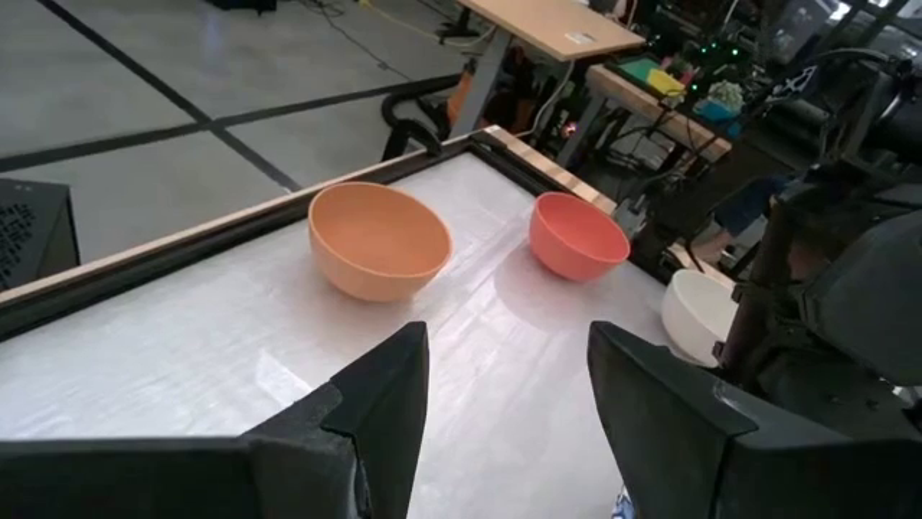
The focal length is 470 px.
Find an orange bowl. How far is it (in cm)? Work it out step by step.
Pixel: (379, 235)
Edges: (311, 241), (450, 241)
Apparent size = 450 - 311 = 139 px
True size ≈ 15.2 cm
Distance from the camera = focal length × true size / apparent size = 470 × 15.2 / 139 = 51.4 cm
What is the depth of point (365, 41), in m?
3.80
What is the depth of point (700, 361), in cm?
61.1
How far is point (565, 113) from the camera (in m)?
2.81
